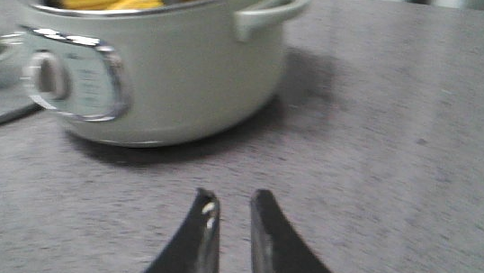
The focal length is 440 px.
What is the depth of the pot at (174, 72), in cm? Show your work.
Real size: about 20.8 cm
Opposite edges: (30, 53), (282, 36)
Size in the image = sqrt((282 - 30)^2 + (53 - 36)^2) = 253 px
Distance = focal length * real size / size in the image = 440 * 20.8 / 253 = 36.2 cm
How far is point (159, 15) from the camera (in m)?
0.313
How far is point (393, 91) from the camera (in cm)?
45.1
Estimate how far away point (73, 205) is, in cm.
34.3
